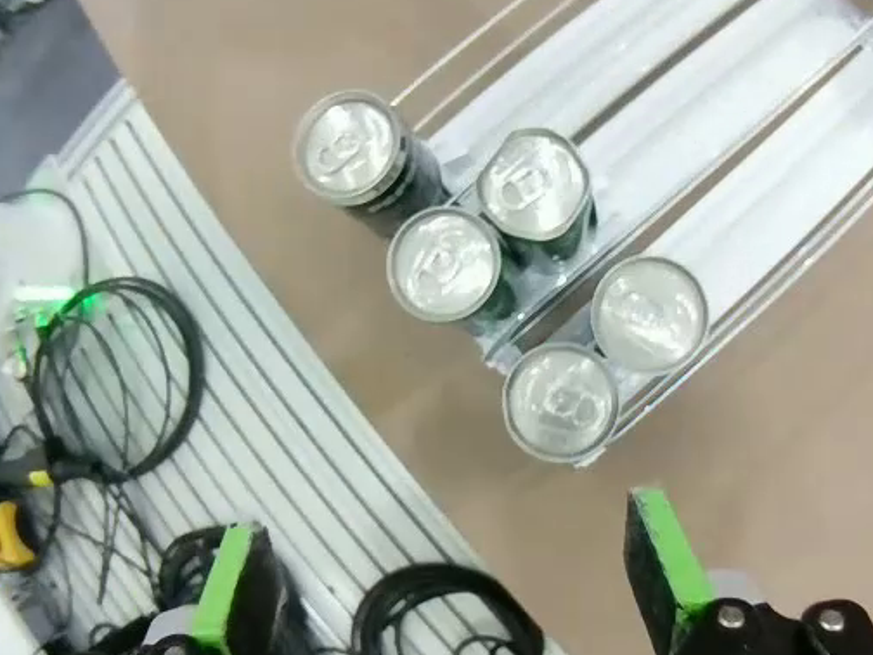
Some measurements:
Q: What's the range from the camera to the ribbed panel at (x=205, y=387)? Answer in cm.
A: 60.0
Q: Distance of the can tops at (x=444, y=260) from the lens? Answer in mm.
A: 275
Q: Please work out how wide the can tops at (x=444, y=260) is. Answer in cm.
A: 5.4
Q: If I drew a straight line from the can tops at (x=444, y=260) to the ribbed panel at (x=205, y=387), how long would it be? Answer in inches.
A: 17.1
